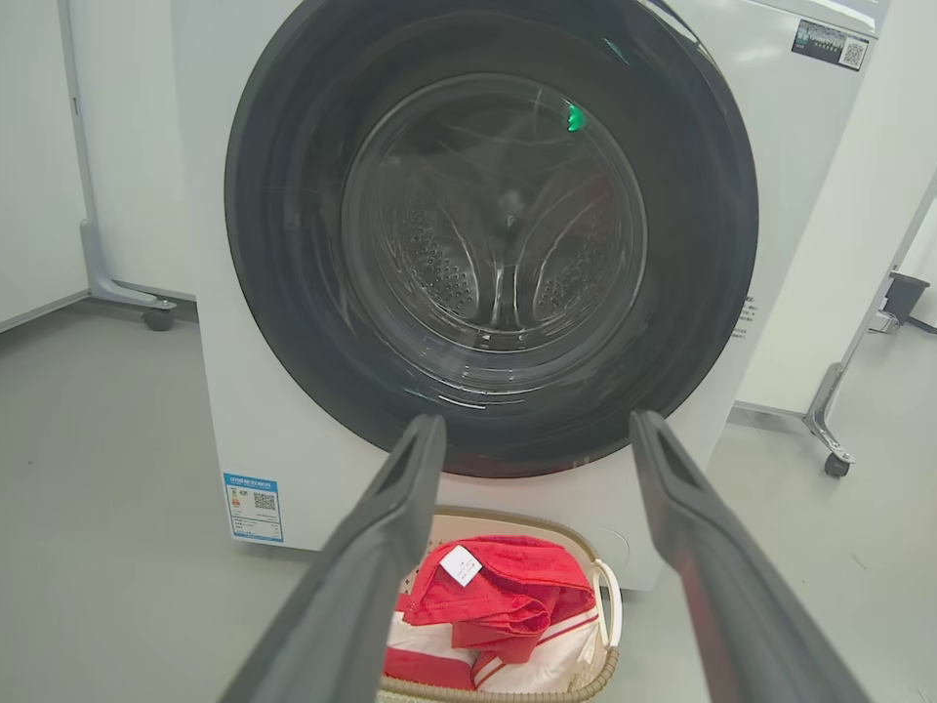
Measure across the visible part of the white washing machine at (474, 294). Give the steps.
True span ≈ 61.8 cm
Opposite edges: (197, 294), (776, 294)
Apparent span = 776 - 197 = 579 px
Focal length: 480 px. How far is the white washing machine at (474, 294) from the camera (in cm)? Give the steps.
Distance = focal length * true span / apparent span = 480 * 61.8 / 579 = 51.2 cm
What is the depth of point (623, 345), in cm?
50.5
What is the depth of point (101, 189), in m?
0.963
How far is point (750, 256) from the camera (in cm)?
43.6
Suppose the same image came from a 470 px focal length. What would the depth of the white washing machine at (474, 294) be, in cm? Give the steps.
Distance = focal length * true span / apparent span = 470 * 61.8 / 579 = 50.2 cm
